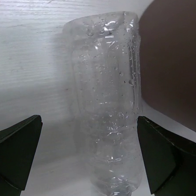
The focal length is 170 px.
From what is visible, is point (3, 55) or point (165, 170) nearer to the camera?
point (165, 170)

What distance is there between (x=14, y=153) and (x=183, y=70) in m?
0.14

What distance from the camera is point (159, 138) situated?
0.10 meters

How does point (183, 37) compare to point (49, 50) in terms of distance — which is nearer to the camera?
point (183, 37)

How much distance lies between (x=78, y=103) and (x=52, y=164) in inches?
3.02

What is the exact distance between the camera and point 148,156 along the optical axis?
12.0cm

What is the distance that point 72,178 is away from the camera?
0.690 feet

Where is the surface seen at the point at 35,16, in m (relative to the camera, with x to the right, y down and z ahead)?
(-0.054, -0.071, 0.151)

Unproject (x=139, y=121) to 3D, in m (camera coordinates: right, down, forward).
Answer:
(0.034, 0.019, 0.141)

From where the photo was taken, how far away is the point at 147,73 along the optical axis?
0.602 feet

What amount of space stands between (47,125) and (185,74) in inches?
5.40

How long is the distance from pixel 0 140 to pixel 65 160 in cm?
12.4

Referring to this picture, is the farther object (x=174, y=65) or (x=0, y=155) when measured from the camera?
(x=174, y=65)

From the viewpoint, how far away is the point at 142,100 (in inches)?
8.70

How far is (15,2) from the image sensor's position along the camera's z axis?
142mm

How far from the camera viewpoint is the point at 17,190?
0.346ft

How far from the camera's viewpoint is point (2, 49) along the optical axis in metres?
0.15
